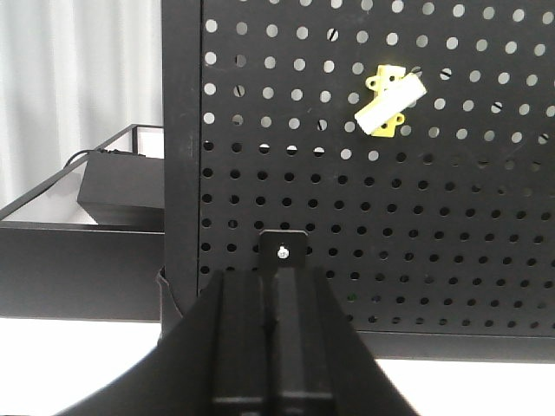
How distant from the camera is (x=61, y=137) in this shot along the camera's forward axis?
3.132 feet

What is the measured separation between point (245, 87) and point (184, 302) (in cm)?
14.0

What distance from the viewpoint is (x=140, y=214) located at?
0.305 meters

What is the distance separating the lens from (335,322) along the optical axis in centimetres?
8.5

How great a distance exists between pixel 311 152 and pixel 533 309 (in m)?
0.185

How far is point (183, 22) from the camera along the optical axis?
0.716ft

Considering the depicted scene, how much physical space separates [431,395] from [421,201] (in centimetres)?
12.9

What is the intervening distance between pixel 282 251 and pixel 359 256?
49 millimetres

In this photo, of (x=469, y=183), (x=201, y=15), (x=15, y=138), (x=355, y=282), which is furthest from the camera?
(x=15, y=138)

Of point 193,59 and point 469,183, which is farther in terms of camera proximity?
point 469,183

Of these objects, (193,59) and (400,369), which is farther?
(400,369)

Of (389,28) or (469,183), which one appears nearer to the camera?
(389,28)

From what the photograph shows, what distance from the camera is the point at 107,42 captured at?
90.0 cm

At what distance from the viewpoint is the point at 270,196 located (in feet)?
0.825

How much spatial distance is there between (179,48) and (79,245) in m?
0.154

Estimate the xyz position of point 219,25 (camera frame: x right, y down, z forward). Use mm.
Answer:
(-25, -84, 221)

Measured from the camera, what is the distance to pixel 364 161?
0.246 m

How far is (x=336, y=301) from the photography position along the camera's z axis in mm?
93

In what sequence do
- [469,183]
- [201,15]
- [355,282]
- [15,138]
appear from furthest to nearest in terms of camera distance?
1. [15,138]
2. [355,282]
3. [469,183]
4. [201,15]

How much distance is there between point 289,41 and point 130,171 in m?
0.153

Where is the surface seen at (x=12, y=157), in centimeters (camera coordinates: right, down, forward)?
(-55.7, -7.0, 93.5)

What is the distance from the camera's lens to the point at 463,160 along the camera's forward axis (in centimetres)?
24.6

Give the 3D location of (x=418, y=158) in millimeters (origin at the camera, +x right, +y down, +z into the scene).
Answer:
(86, -18, 245)
